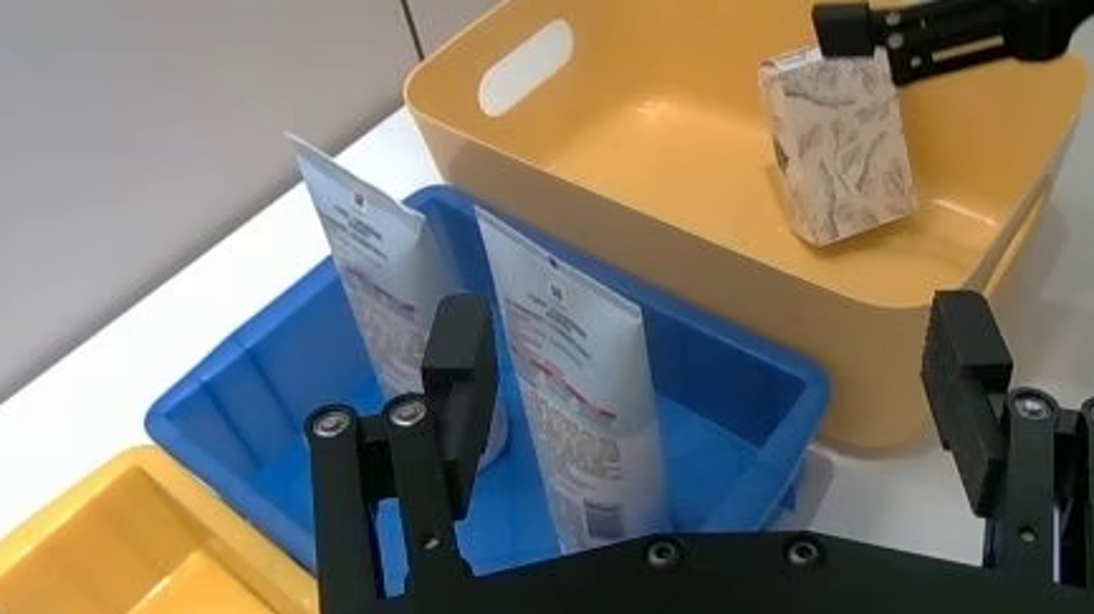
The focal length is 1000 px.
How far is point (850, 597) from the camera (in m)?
0.118
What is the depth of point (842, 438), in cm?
46.2
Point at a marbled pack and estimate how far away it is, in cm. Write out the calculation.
Position in the image: (837, 147)
Edges: (774, 156), (903, 131)
Size in pixels = sqrt((903 - 774)**2 + (156 - 131)**2) = 131 px
True size ~ 6.8 cm
Distance from the camera = focal length * true size / size in pixels = 1000 * 6.8 / 131 = 51.9 cm
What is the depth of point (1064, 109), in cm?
47.8
